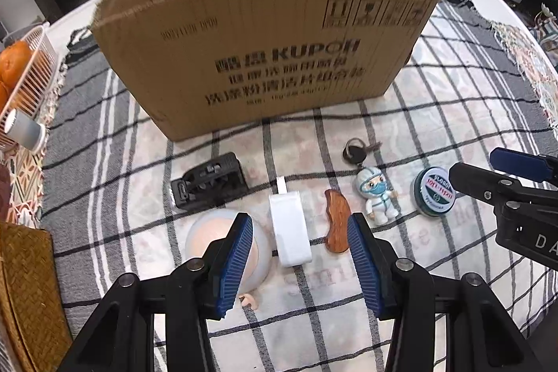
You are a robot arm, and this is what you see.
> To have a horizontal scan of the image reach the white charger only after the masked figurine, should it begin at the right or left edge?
right
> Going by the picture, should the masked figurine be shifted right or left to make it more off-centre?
right
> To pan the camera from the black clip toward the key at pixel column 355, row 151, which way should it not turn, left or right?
left
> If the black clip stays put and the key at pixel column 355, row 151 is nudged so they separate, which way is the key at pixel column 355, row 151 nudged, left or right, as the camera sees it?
right
